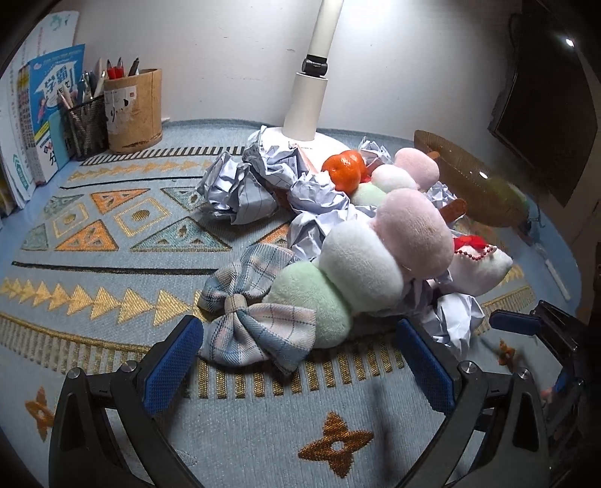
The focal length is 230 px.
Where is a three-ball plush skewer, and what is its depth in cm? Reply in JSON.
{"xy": [360, 262], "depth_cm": 11.2}
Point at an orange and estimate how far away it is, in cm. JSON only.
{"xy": [345, 168], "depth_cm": 20.9}
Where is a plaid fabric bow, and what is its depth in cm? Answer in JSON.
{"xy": [255, 323], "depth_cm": 11.4}
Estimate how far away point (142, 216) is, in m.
0.184
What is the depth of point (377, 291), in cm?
11.1
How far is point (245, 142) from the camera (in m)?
0.322
